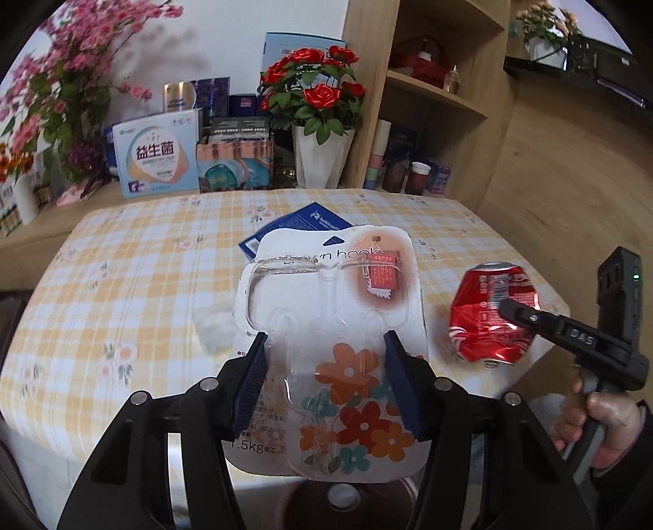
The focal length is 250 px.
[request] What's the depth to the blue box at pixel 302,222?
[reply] Measured from the camera, the blue box at pixel 302,222 is 37.9 cm away.
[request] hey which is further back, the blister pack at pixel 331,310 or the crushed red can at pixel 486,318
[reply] Out of the blister pack at pixel 331,310 and the crushed red can at pixel 486,318, the one further from the camera is the crushed red can.
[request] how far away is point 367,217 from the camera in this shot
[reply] Point 367,217 has a depth from the camera of 55.2 cm.
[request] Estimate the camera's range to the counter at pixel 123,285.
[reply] The estimated depth of the counter at pixel 123,285 from the camera is 29.4 cm.
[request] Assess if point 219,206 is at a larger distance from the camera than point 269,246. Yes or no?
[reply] Yes.
